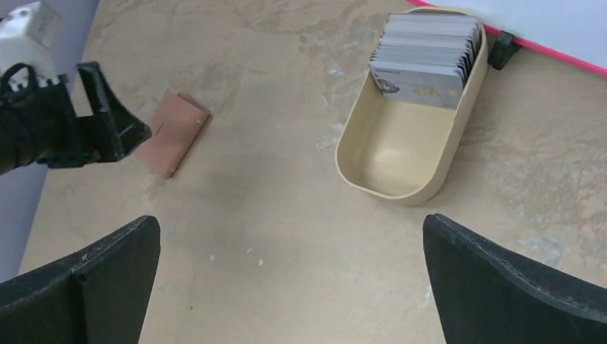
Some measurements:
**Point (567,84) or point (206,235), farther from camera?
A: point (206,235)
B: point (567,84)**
A

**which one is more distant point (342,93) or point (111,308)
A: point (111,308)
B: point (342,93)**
B

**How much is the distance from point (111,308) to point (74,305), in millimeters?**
19 millimeters.

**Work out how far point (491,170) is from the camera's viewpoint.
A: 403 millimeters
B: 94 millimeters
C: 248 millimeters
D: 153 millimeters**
A

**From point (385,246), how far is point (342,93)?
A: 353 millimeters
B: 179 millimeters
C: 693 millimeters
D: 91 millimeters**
B

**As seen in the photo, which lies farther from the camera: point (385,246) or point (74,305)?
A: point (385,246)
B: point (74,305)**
A

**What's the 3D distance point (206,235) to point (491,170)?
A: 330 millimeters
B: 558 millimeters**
A

